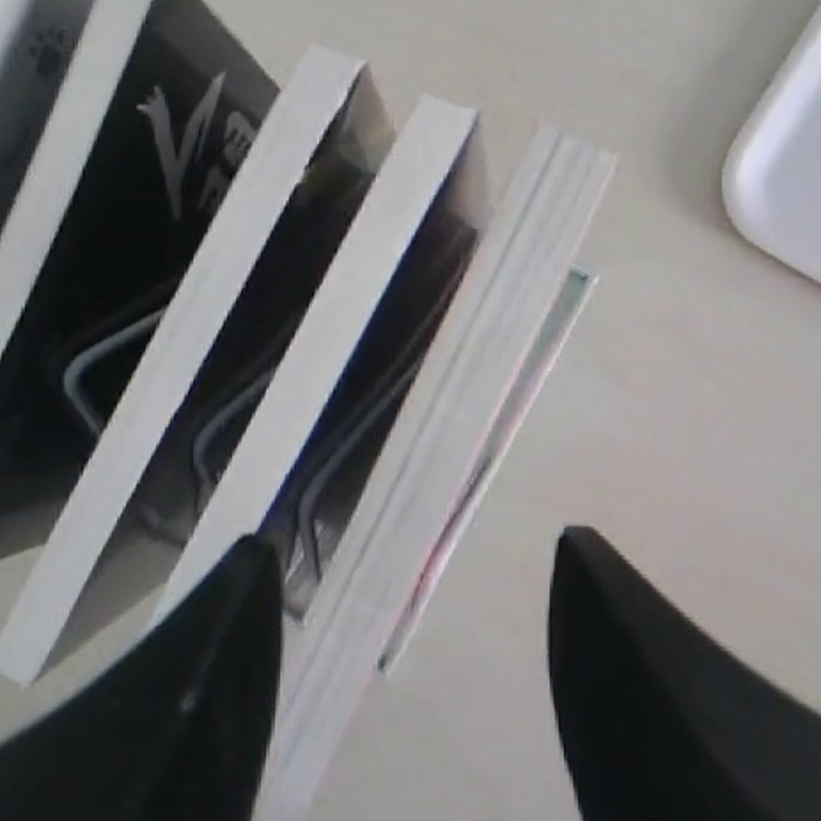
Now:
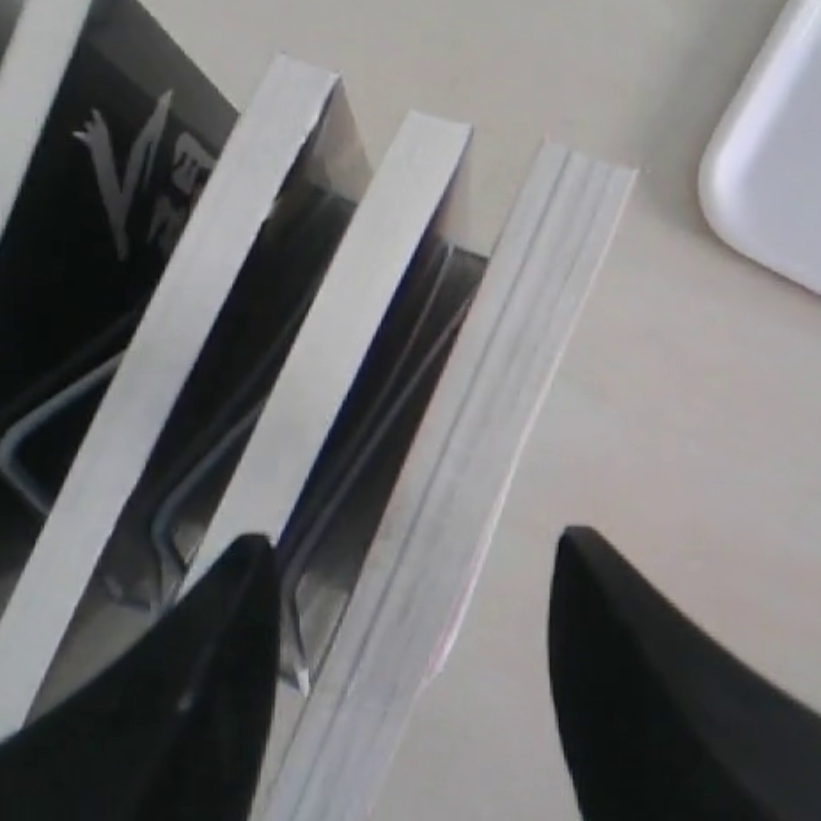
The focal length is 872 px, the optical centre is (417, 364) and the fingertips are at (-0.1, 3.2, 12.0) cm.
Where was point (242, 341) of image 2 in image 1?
[277, 293]
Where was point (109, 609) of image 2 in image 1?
[140, 542]
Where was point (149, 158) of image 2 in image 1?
[203, 132]
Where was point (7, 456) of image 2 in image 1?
[73, 380]
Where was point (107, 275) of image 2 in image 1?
[163, 230]
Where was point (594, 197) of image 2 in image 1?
[580, 179]
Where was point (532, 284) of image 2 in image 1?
[520, 253]
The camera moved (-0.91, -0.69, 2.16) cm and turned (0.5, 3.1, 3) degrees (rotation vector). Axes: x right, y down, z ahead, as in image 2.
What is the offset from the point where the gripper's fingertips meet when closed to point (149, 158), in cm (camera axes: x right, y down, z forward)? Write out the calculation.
Same point in image 1: (203, 132)
Lens distortion: small
With the camera's turn undone = (203, 132) rotated by (-0.5, -3.1, -3) degrees = (141, 150)
Disparity in x = 141 - 149 = -8 px, too small to triangulate
Estimated depth: about 19.3 cm
Right of the camera = (x - centre x) * depth / focal length = (149 - 417) * 19.3 / 872 = -5.9 cm
Down from the camera = (y - centre y) * depth / focal length = (158 - 364) * 19.3 / 872 = -4.6 cm
From the fingertips = (right, down, depth) - fingertips = (-5.9, -4.6, 19.3) - (-0.1, 3.2, 12.0) = (-5.8, -7.8, 7.3) cm
Between the fingers? no
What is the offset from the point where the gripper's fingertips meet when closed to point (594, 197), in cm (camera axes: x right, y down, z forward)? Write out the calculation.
Same point in image 1: (580, 179)
Lens distortion: small
With the camera's turn undone = (580, 179) rotated by (-0.5, -3.1, -3) degrees = (522, 181)
Disparity in x = 522 - 594 = -72 px
Pixels from centre = 522 - 417 = 105 px
Depth = (focal length * move right - pixels from centre * move ahead) / disparity = (872 * (-0.91) - 105 * 2.16) / (-72) = (-793.52 - 226.8) / (-72) = -1020.32 / (-72) = 14.2 cm
Right of the camera = (x - centre x) * depth / focal length = (594 - 417) * 14.2 / 872 = 2.9 cm
Down from the camera = (y - centre y) * depth / focal length = (197 - 364) * 14.2 / 872 = -2.7 cm
From the fingertips = (right, down, depth) - fingertips = (2.9, -2.7, 14.2) - (-0.1, 3.2, 12.0) = (3.0, -5.9, 2.2) cm
Between the fingers? no
